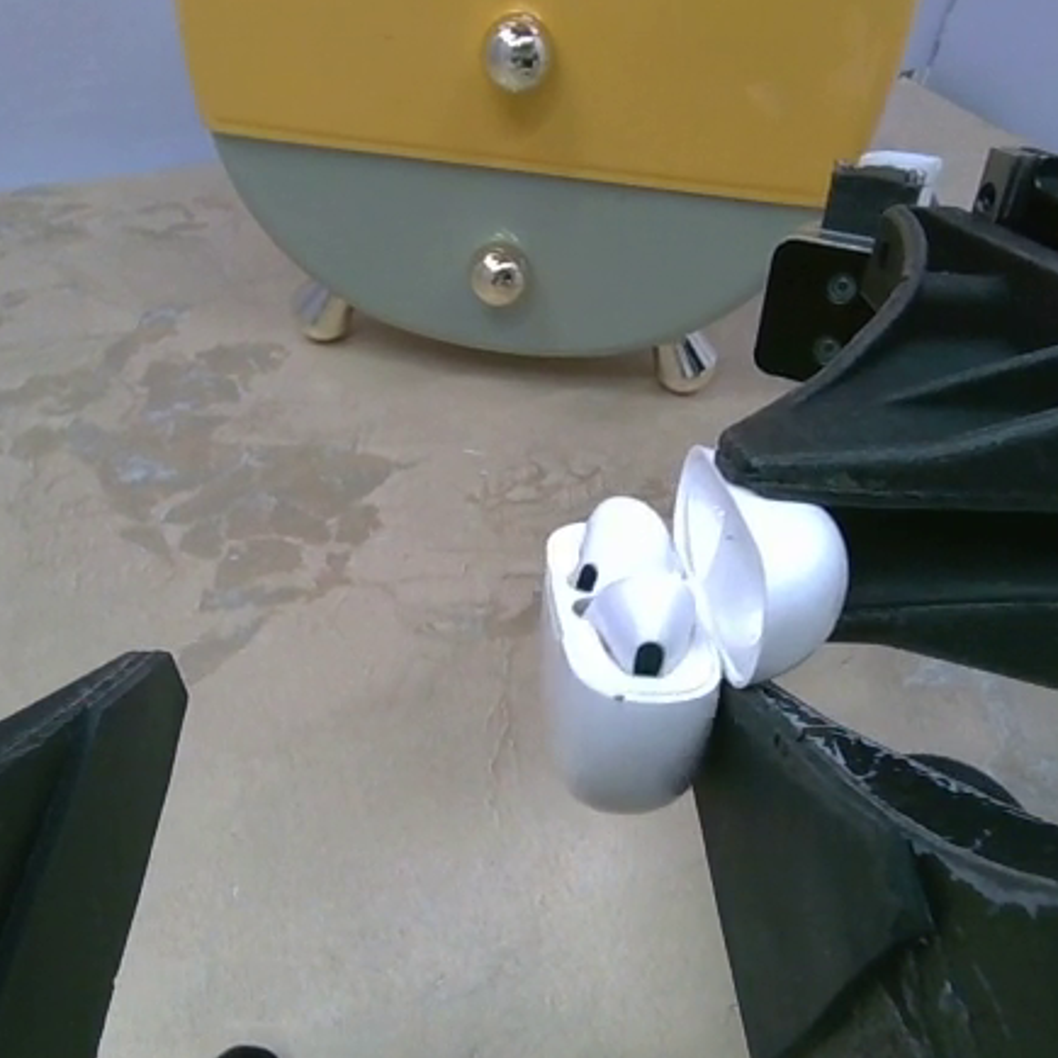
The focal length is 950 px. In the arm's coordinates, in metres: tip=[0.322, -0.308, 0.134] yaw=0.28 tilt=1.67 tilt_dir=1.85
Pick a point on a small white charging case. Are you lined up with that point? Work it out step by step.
Small white charging case: pixel (762, 558)
Going straight down, the gripper lands at: (415, 976)
Gap right in the picture ≈ 0.042 m
Gap up in the picture ≈ -0.011 m (measured parallel to the ground, though from here the point appears above the landing spot)
Picture right, in the arm's axes = (cos(yaw), sin(yaw)) = (cos(0.28), sin(0.28)) = (0.961, 0.276)
Picture up, in the arm's axes = (-sin(yaw), cos(yaw)) = (-0.276, 0.961)
Move = gap right · picture right + gap up · picture up = 0.042 · (0.961, 0.276) + (-0.011) · (-0.276, 0.961) = (0.043, 0.001) m
Target = tip + move = (0.322, -0.308) + (0.043, 0.001) = (0.365, -0.307) m
Length of the move = √(0.043² + 0.001²) = 0.043 m
Lined up (within 0.02 m)? 0.043 ≥ 0.02, so no
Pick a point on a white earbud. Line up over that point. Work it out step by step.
White earbud: pixel (643, 614)
Going straight down, the gripper lands at: (415, 976)
Gap right in the picture ≈ 0.028 m
Gap up in the picture ≈ -0.015 m (measured parallel to the ground, though from here the point appears above the landing spot)
Picture right, in the arm's axes = (cos(yaw), sin(yaw)) = (cos(0.28), sin(0.28)) = (0.961, 0.276)
Picture up, in the arm's axes = (-sin(yaw), cos(yaw)) = (-0.276, 0.961)
Move = gap right · picture right + gap up · picture up = 0.028 · (0.961, 0.276) + (-0.015) · (-0.276, 0.961) = (0.031, -0.007) m
Target = tip + move = (0.322, -0.308) + (0.031, -0.007) = (0.353, -0.315) m
Length of the move = √(0.031² + (-0.007)²) = 0.032 m
Already lined up (within 0.02 m)? 0.032 ≥ 0.02, so no
